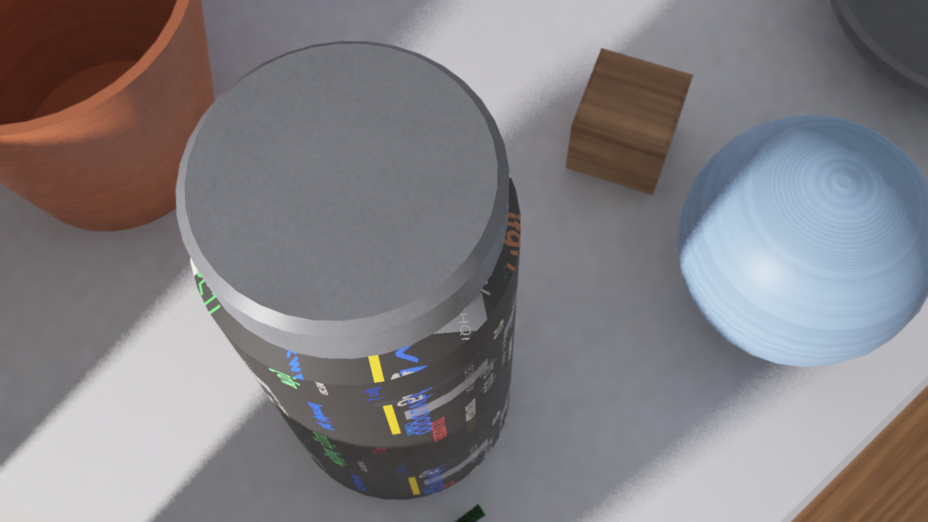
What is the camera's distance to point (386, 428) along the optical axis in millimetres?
207

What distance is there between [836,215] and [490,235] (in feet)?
0.364

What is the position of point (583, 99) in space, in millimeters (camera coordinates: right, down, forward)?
(35, -47, 299)

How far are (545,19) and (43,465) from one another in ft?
0.686

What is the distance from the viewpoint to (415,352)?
177 mm

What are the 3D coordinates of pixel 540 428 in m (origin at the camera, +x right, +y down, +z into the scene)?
(0.022, 0.047, 0.289)

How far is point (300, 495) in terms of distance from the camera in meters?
0.283

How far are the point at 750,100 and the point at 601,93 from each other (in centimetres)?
6.1

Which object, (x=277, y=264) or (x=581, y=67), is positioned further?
(x=581, y=67)

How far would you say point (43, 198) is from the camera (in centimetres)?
28.5

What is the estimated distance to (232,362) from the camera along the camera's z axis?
0.299 metres

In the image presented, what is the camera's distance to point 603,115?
0.972 feet

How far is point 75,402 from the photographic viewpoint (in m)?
0.295

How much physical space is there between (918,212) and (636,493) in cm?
10.4

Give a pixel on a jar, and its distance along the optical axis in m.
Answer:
[362, 258], 0.165 m

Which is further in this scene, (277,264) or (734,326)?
(734,326)

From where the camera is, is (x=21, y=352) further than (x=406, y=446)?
Yes

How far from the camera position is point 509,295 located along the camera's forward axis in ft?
0.629
